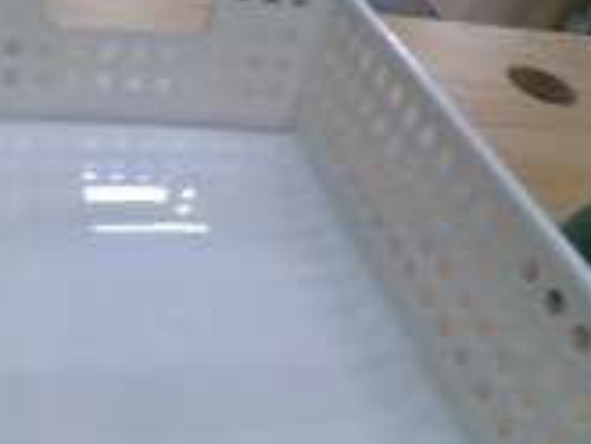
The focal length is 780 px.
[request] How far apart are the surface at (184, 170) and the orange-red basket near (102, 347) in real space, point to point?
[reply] I don't see any orange-red basket in this image.
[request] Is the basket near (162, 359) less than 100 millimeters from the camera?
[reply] No.
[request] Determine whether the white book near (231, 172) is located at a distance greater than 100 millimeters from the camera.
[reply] I'd need a view that shows the white book, and this one doesn't.
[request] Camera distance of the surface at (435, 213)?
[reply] Close to 317 millimeters.
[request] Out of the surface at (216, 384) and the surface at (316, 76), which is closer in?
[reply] It looks like the surface at (216, 384) is nearer.
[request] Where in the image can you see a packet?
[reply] There isn't a packet in this view.
